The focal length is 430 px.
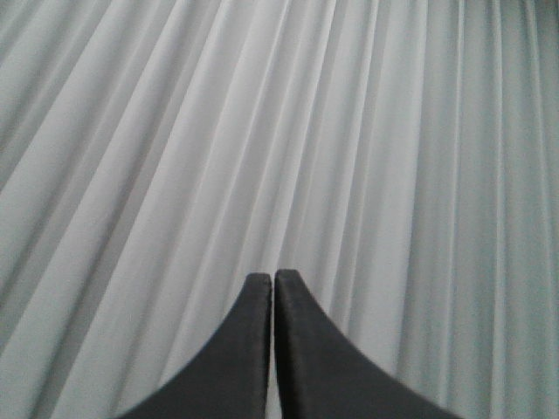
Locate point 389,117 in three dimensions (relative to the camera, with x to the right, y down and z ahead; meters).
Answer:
(0.337, -0.209, 1.225)

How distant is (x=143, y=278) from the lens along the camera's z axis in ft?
2.75

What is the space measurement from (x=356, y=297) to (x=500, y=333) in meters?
0.43

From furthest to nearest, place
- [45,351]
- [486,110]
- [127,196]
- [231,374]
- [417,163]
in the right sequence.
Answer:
[486,110] > [417,163] > [127,196] > [45,351] > [231,374]

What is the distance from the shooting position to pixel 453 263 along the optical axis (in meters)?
1.10

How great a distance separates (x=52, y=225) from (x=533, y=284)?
118.8 centimetres

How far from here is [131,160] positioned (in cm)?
101.0

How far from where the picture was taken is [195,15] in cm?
120.5

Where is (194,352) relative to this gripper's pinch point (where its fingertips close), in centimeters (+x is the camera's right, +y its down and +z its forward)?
(-13.8, 26.4, 67.4)

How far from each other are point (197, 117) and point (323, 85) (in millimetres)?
382

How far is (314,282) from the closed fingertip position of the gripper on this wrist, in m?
0.79

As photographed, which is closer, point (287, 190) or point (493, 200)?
point (287, 190)

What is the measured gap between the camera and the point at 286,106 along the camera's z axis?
1.16 m

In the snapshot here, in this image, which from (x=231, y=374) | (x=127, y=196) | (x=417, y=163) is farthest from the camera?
(x=417, y=163)

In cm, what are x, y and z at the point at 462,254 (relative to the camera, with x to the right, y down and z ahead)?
(49.9, 16.4, 112.8)

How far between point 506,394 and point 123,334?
0.83m

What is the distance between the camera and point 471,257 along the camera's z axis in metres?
1.14

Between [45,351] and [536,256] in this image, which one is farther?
[536,256]

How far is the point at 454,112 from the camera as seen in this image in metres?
1.29

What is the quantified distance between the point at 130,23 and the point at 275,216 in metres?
0.65

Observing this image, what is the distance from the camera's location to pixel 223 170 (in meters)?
1.04

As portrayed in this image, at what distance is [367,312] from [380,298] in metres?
0.04

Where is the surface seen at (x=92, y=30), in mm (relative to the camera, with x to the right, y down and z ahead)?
(-457, -413, 1121)

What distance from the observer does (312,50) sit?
49.54 inches

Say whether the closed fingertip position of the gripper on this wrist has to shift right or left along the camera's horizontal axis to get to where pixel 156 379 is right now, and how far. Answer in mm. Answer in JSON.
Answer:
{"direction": "left", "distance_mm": 200}

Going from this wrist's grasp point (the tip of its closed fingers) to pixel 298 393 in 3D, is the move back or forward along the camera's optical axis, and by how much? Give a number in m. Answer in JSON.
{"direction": "back", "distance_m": 0.054}

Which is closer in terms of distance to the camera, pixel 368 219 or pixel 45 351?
pixel 45 351
